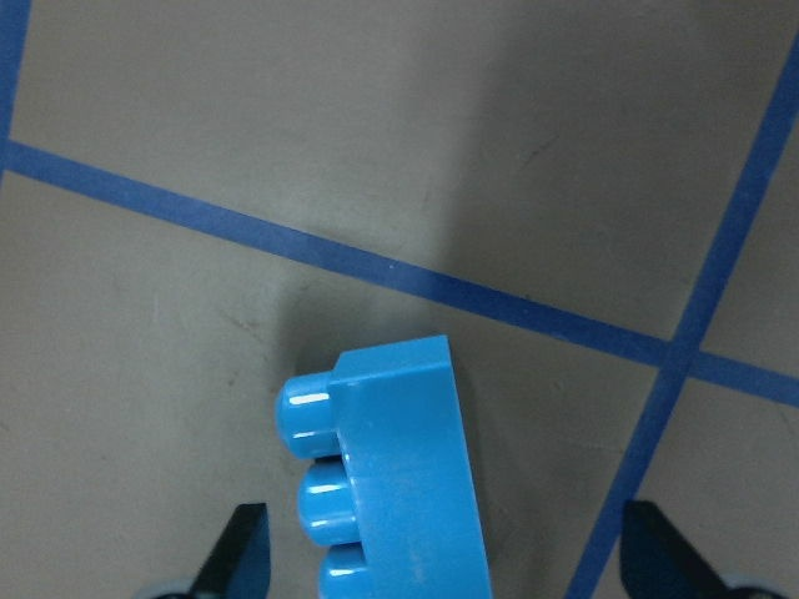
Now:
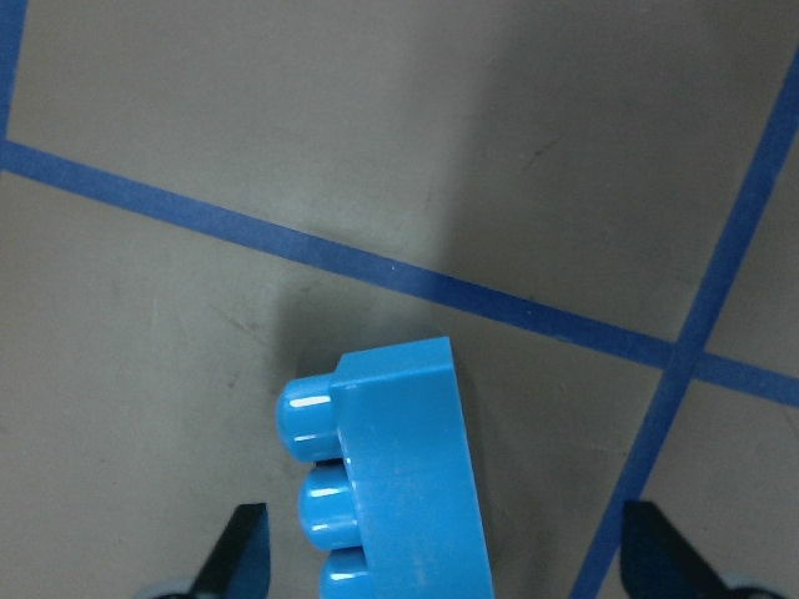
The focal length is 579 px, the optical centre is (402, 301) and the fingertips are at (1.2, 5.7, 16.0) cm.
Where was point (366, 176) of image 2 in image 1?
[365, 176]
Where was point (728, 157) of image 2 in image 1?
[723, 157]
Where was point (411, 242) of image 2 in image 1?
[409, 241]
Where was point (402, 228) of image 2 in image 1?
[400, 228]
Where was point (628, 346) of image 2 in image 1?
[624, 344]
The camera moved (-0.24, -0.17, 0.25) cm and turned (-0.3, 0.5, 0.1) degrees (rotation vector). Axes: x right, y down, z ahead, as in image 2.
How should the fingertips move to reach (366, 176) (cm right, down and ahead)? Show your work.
Match in image 1: (365, 176)
Lens distortion: small
With the camera's turn undone = (365, 176) rotated by (0.3, -0.5, -0.1) degrees = (360, 173)
Parallax in x = 360 - 366 = -6 px, too small to triangulate
Depth by eye: about 18.5 cm
Right of the camera = (x - centre x) * depth / focal length = (366 - 402) * 18.5 / 579 = -1.2 cm
Down from the camera = (y - centre y) * depth / focal length = (176 - 301) * 18.5 / 579 = -4.0 cm
From the fingertips = (right, down, depth) - fingertips = (-1.2, -4.0, 18.5) - (1.2, 5.7, 16.0) = (-2.4, -9.7, 2.5) cm
Would the fingertips close on that exact spot? no
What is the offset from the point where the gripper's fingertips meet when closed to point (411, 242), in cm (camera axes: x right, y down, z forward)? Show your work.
Match in image 1: (409, 241)
Lens distortion: small
With the camera's turn undone = (409, 241) rotated by (0.3, -0.5, -0.1) degrees = (404, 238)
Parallax in x = 404 - 411 = -7 px, too small to triangulate
Depth by eye: about 18.9 cm
Right of the camera = (x - centre x) * depth / focal length = (411 - 402) * 18.9 / 579 = 0.3 cm
Down from the camera = (y - centre y) * depth / focal length = (242 - 301) * 18.9 / 579 = -1.9 cm
From the fingertips = (right, down, depth) - fingertips = (0.3, -1.9, 18.9) - (1.2, 5.7, 16.0) = (-0.9, -7.6, 2.9) cm
Would the fingertips close on that exact spot? no
